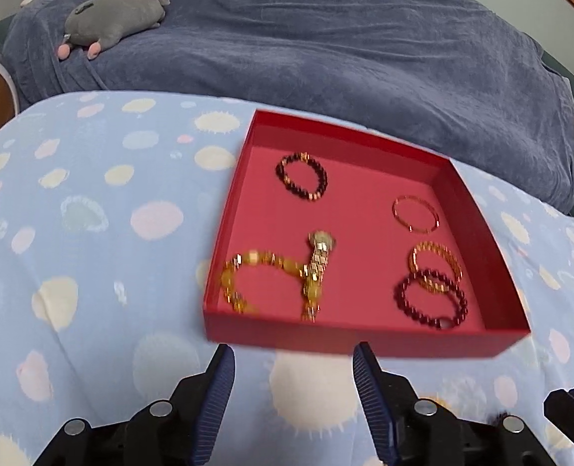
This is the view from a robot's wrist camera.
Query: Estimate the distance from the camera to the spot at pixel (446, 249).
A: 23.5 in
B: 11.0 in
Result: B: 11.0 in
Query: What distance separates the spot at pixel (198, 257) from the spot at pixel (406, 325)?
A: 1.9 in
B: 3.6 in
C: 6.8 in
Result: C: 6.8 in
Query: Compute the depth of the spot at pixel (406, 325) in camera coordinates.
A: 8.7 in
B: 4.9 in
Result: A: 8.7 in
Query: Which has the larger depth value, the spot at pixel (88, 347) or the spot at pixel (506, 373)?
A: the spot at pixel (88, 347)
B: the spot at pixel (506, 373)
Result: B: the spot at pixel (506, 373)
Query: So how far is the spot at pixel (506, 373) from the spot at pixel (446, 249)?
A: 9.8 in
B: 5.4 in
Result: B: 5.4 in
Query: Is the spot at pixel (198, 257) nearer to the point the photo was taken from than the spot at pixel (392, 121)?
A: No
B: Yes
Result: B: Yes
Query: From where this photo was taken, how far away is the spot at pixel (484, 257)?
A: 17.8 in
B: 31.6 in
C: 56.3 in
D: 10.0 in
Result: D: 10.0 in
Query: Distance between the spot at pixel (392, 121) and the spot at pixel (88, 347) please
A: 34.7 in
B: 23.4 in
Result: A: 34.7 in
